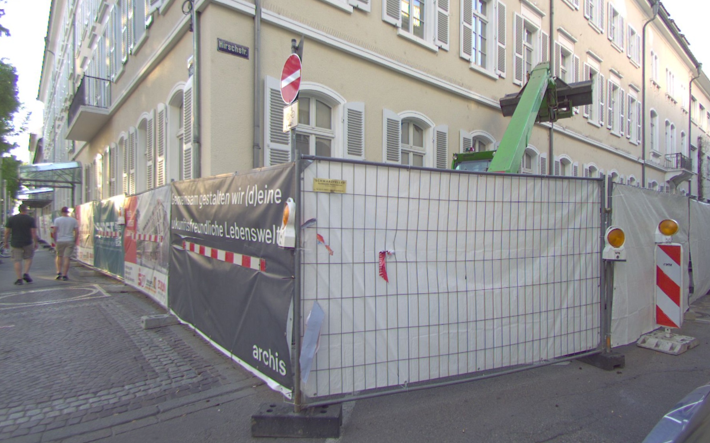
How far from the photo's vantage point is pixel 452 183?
346 centimetres

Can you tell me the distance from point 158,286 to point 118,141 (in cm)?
789

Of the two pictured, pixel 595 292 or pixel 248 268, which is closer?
pixel 248 268

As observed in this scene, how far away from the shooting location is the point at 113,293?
804cm

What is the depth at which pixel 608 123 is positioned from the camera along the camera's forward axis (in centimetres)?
1768

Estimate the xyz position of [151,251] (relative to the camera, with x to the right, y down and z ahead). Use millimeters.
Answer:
(-3447, 495, 6747)

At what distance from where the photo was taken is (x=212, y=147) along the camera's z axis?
20.6 feet

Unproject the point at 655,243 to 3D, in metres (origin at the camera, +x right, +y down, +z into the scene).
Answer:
(3.90, 0.28, 5.08)

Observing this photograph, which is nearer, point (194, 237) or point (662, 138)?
point (194, 237)

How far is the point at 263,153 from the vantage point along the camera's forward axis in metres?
6.82

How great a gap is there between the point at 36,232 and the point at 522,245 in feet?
37.0

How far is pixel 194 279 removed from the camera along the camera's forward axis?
485cm

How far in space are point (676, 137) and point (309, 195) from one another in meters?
32.9

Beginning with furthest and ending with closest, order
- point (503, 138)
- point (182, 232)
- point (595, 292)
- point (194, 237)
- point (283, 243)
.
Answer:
point (595, 292), point (503, 138), point (182, 232), point (194, 237), point (283, 243)

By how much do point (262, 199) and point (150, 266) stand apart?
4.47 meters

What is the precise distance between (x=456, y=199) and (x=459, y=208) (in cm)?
9

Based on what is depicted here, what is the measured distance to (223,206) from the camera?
13.3 ft

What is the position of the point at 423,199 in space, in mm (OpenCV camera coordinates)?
(580, -180, 3358)

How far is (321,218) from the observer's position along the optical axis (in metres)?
3.04

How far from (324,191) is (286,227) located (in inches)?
15.6

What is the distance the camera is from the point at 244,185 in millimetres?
3690

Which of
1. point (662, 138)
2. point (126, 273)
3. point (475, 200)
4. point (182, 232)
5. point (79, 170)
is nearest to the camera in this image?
point (475, 200)

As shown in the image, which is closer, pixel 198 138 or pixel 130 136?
pixel 198 138
